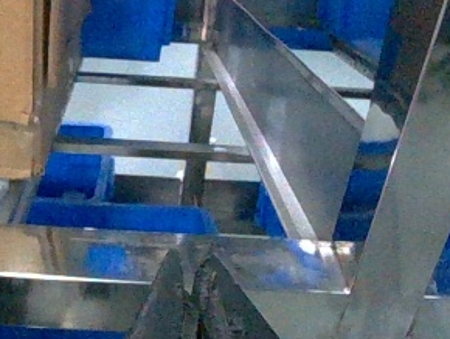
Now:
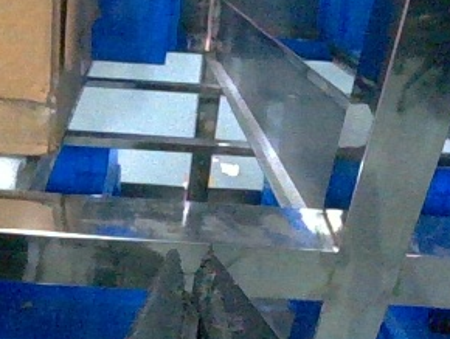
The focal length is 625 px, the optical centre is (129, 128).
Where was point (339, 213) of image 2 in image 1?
[351, 246]
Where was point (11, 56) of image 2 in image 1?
out of view
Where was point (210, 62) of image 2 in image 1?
[206, 54]
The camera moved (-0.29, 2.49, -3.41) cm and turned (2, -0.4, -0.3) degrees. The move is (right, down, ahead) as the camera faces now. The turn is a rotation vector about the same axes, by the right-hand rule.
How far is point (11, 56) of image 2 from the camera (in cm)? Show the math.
In image 1: out of view, so can't triangulate
Depth by eye ≈ 38.0 cm
